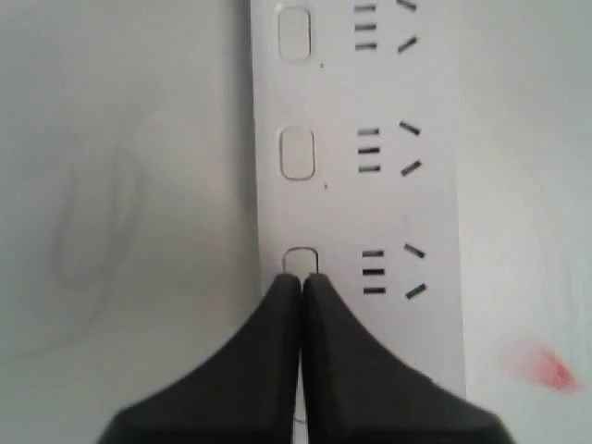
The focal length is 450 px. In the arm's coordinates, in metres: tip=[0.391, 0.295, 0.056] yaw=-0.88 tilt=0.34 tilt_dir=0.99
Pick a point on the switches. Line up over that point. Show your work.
Switches: pixel (297, 154)
Where the gripper would land: (313, 279)
Error right in the image ≈ -0.005 m
Error up in the image ≈ 0.049 m
Image right, in the arm's axes = (cos(yaw), sin(yaw)) = (cos(-0.88), sin(-0.88)) = (0.637, -0.771)
Image up, in the arm's axes = (-sin(yaw), cos(yaw)) = (0.771, 0.637)
Move = error right × image right + error up × image up = -0.005 × (0.637, -0.771) + 0.049 × (0.771, 0.637) = (0.035, 0.035) m
Goal = tip + move = (0.391, 0.295) + (0.035, 0.035) = (0.426, 0.330) m
Distance to move = √(0.035² + 0.035²) = 0.049 m
Lined up to begin with (within 0.02 m)? 0.049 ≥ 0.02, so no
